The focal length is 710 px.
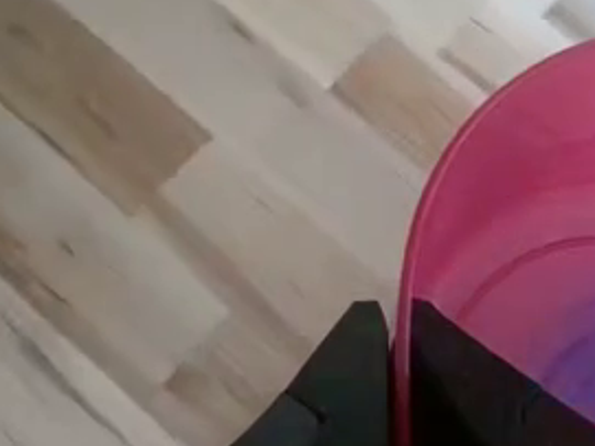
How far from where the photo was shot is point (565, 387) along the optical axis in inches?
5.48

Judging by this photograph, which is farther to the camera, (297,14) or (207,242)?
(297,14)

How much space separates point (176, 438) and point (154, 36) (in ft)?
0.495

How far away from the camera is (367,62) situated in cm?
28.5

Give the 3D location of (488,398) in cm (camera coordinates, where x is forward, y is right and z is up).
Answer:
(7.2, 1.9, -1.8)

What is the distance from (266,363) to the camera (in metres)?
0.248

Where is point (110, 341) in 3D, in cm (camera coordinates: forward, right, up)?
(24.6, -6.3, -4.0)

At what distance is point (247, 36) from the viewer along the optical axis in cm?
28.4

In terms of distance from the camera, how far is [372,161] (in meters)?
0.273

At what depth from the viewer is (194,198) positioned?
26.3 cm

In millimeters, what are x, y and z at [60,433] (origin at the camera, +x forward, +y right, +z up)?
(236, -77, -68)

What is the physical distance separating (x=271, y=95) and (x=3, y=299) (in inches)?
4.76

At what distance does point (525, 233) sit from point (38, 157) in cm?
18.8

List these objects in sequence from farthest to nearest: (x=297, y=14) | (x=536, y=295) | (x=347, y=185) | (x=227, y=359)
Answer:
(x=297, y=14) > (x=347, y=185) > (x=227, y=359) > (x=536, y=295)

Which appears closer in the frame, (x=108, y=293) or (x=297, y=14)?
(x=108, y=293)

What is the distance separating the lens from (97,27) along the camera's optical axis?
280 millimetres

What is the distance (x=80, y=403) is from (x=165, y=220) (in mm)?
68

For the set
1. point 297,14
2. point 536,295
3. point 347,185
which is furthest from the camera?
point 297,14

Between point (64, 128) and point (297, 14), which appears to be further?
point (297, 14)

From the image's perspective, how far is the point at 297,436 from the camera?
66 millimetres

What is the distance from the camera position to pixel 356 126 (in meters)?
0.276

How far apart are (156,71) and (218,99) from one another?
26 millimetres

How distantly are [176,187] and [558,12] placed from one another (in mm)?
178
